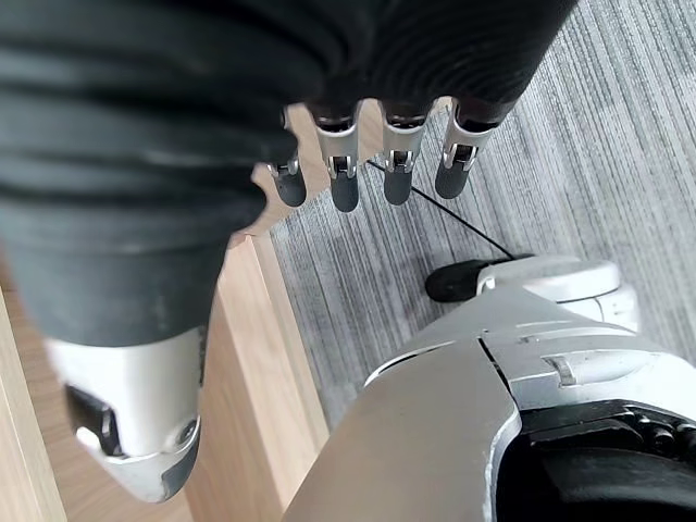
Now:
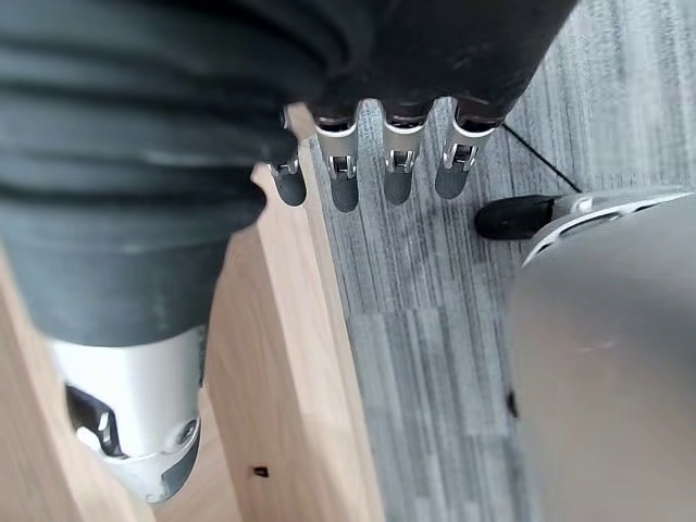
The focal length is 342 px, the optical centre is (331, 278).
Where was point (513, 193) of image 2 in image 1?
[454, 259]
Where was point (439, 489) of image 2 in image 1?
out of view
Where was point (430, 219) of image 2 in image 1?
[385, 288]
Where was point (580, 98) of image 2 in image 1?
[496, 176]
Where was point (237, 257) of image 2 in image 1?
hidden
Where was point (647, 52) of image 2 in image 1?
[546, 133]
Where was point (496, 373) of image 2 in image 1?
hidden
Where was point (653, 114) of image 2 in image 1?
[561, 184]
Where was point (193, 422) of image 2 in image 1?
on the gripper
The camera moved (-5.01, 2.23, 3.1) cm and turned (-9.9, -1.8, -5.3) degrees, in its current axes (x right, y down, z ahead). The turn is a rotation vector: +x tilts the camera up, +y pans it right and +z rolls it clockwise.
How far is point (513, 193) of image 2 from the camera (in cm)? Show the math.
Same point in image 1: (454, 259)
Lens distortion: small
With the camera's turn undone = (454, 259) rotated by (9.9, 1.8, 5.3) degrees = (473, 211)
Parallax in x = 473 - 513 = -40 px
Pixels from centre = 473 - 331 = 142 px
Depth = (focal length * move right - pixels from centre * move ahead) / parallax = (342 * (-5.01) - 142 * 3.1) / (-40) = (-1713.42 - 440.2) / (-40) = -2153.62 / (-40) = 53.8 cm
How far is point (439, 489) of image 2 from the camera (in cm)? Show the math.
Same point in image 1: out of view, so can't triangulate
Depth by eye ~ 69.4 cm
